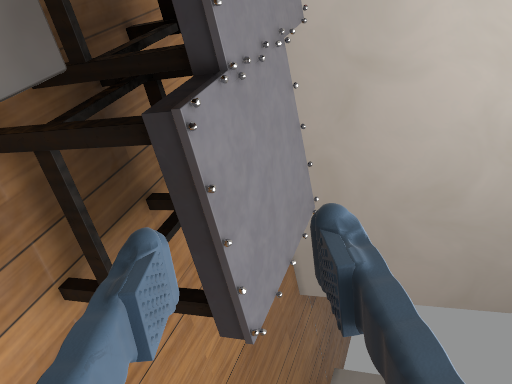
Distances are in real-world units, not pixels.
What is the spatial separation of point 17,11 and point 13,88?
28 mm

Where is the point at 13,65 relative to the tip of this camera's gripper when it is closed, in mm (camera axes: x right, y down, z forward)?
(-80, -69, -11)

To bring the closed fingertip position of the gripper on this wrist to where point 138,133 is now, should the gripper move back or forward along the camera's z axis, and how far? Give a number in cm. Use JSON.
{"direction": "forward", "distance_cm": 68.5}

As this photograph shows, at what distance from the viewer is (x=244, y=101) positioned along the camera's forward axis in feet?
3.220

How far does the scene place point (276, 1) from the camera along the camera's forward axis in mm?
1154

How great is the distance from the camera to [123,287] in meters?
0.141

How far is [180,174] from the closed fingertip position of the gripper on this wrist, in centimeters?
68.0

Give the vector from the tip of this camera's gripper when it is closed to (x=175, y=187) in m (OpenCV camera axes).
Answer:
(-0.144, -0.033, 0.686)

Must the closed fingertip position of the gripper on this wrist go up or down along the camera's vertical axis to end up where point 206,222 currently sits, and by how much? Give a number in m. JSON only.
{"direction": "down", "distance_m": 0.033}

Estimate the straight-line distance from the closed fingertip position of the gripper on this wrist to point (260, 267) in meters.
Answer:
0.891

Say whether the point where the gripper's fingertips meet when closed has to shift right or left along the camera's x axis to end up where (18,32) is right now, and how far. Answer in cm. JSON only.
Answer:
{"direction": "left", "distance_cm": 7.9}

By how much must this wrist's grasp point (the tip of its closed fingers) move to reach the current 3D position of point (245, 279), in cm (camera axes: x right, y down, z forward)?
(-1.7, 15.9, 80.6)

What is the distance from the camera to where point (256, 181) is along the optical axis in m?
1.036

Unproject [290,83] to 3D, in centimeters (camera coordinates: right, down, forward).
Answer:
(9.2, -28.9, 124.5)

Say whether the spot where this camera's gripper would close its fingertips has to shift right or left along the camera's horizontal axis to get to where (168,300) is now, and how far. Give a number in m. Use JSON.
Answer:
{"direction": "left", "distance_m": 0.027}

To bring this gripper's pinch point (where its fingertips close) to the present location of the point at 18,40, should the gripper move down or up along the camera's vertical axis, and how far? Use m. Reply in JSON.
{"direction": "up", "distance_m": 0.078}

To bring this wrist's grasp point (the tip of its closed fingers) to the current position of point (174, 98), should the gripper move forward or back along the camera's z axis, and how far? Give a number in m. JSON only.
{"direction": "forward", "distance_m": 0.662}

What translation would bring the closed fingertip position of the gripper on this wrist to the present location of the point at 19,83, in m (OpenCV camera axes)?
(-0.079, -0.063, -0.009)
